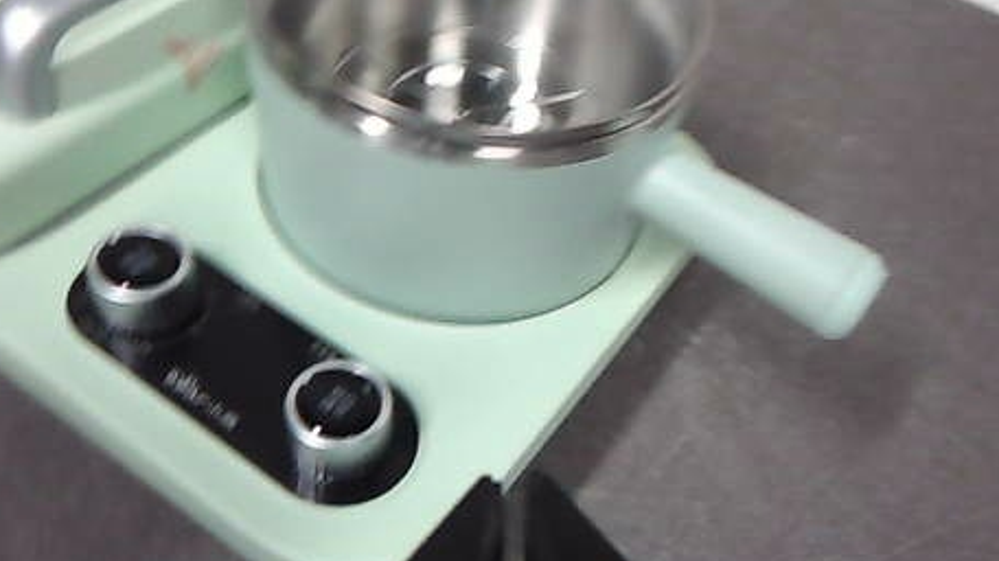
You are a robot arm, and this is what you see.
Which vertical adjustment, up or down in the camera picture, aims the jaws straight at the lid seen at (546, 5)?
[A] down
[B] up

B

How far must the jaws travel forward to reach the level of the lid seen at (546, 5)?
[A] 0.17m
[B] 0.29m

B

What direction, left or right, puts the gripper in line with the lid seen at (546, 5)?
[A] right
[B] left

A

